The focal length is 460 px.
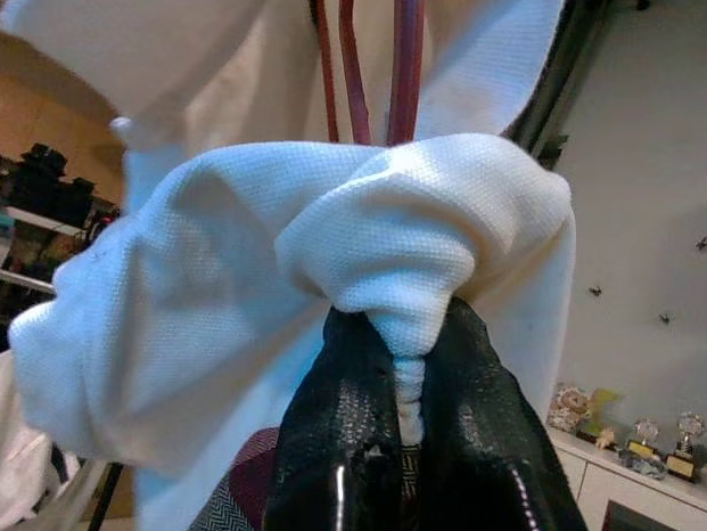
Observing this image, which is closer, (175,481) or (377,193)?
(377,193)

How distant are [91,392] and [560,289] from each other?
113 millimetres

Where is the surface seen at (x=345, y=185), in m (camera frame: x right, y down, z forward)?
(-0.001, -0.012, 0.068)

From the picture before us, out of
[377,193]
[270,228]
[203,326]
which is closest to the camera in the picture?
[377,193]

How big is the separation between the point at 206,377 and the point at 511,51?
0.11m

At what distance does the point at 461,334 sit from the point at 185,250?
6.2 cm

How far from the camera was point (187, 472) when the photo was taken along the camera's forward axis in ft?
0.42

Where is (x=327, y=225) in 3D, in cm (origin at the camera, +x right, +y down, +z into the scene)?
(-0.4, -0.6, 6.9)

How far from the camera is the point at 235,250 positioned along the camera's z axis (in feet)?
0.32

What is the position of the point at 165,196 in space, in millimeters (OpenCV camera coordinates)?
(-38, -14, 92)

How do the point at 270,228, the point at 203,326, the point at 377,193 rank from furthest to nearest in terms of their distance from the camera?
the point at 203,326
the point at 270,228
the point at 377,193

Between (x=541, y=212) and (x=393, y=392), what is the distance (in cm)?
4.1

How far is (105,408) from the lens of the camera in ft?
0.37

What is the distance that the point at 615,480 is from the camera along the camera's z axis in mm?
1048

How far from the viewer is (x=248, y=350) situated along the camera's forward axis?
0.11m

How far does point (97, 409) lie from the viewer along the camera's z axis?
111 millimetres

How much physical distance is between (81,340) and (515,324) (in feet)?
0.34

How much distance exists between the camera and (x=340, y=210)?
0.223ft

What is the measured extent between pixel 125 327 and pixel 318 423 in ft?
0.22

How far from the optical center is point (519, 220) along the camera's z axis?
0.248ft

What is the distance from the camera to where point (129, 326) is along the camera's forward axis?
4.17 inches

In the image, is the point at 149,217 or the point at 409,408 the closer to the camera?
the point at 409,408

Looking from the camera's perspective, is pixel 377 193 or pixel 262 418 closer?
pixel 377 193
